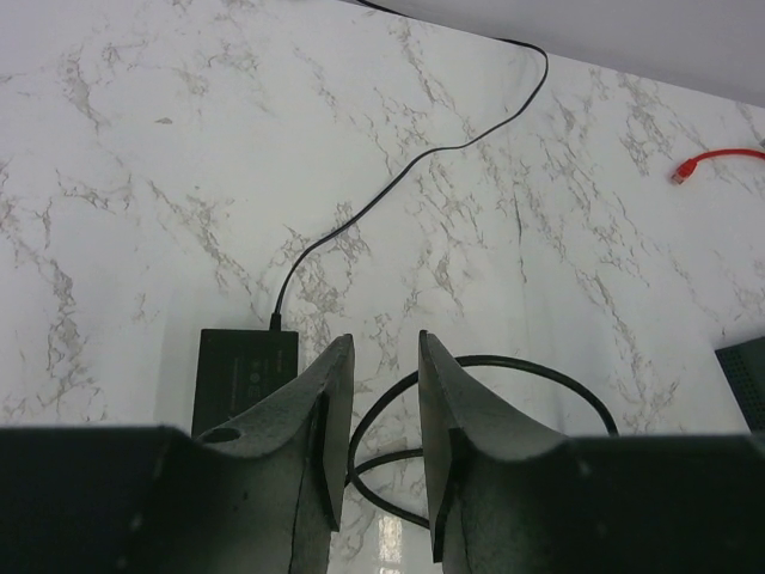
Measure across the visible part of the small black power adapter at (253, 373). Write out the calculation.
Physical span ≈ 5.7 cm
Endpoints: (196, 383), (297, 367)
Span in pixels = sqrt((297 - 196)^2 + (383 - 367)^2) = 102 px
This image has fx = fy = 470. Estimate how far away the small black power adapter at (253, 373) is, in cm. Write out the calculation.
Distance from the camera = focal length * physical span / span in pixels = 470 * 5.7 / 102 = 26.3 cm
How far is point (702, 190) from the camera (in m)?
0.49
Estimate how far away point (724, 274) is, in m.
0.45
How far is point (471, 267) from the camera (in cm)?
38.2
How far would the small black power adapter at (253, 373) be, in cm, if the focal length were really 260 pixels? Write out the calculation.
Distance from the camera = focal length * physical span / span in pixels = 260 * 5.7 / 102 = 14.5 cm
